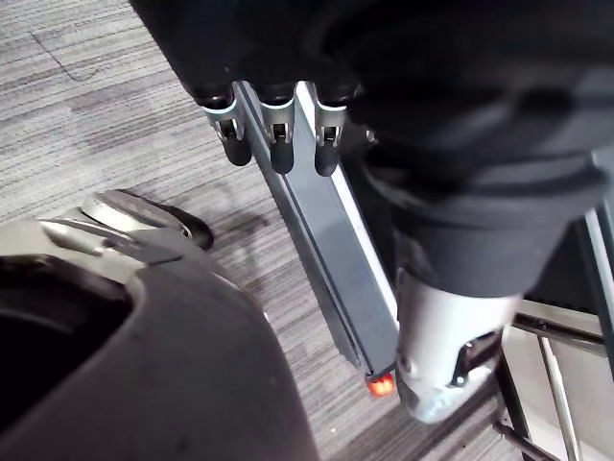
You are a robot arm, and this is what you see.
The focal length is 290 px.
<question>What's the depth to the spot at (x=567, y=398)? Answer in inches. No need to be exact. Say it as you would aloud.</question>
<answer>twenty-three inches</answer>
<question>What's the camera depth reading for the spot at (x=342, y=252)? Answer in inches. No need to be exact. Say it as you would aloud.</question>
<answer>twenty inches</answer>
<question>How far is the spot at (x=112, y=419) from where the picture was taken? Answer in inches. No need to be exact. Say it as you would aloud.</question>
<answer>three inches</answer>
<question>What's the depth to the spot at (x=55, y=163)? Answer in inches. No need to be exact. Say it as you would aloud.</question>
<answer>nineteen inches</answer>
